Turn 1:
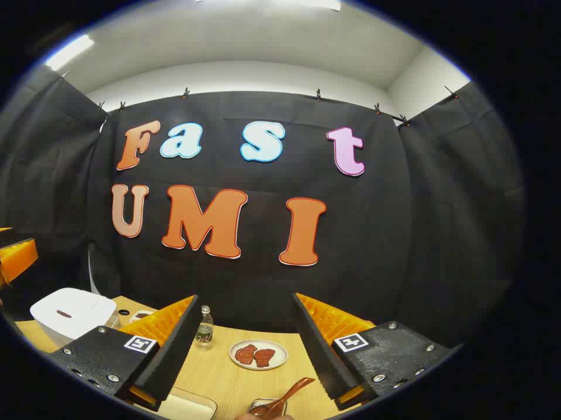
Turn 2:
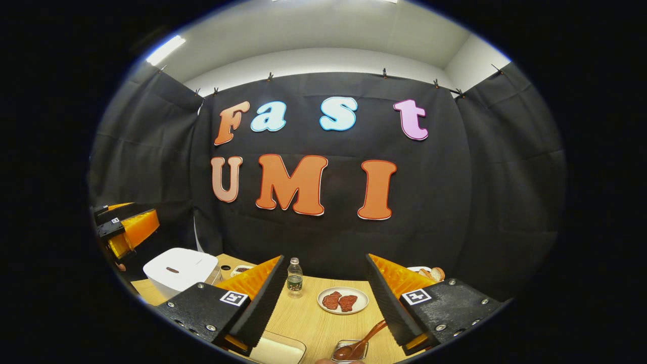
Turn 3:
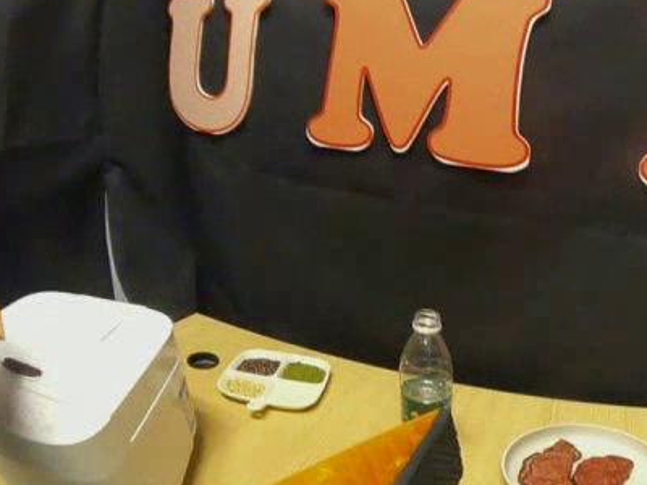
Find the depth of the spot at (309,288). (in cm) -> ~87.6 cm
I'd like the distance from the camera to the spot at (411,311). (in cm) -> ~78.8 cm
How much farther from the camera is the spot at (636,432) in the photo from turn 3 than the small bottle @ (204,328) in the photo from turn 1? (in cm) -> 13.0 cm
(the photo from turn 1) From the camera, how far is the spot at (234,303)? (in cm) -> ~65.8 cm
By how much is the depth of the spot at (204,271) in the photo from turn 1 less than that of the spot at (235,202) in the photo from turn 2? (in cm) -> 11.8 cm
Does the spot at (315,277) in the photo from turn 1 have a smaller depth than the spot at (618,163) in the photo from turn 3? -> No
